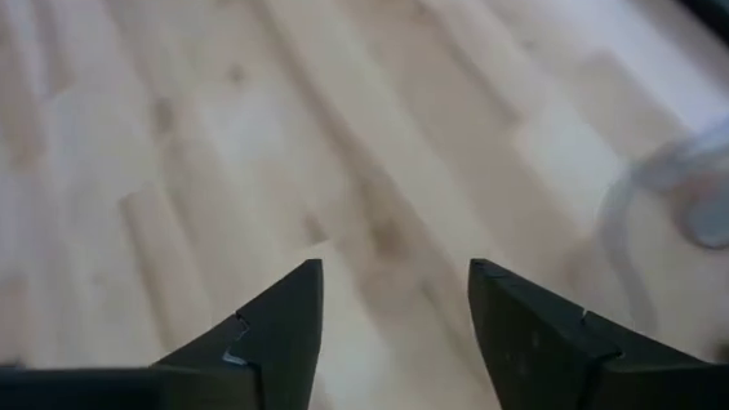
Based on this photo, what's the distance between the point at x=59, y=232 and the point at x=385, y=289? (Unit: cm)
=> 25.8cm
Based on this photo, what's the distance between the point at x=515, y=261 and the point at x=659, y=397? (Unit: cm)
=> 20.4cm
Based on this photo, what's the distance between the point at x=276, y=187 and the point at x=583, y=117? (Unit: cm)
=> 20.5cm
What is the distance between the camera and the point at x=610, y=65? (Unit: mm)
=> 269mm
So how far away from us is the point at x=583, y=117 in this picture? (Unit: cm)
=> 26.2cm
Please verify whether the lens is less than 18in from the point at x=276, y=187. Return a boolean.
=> true
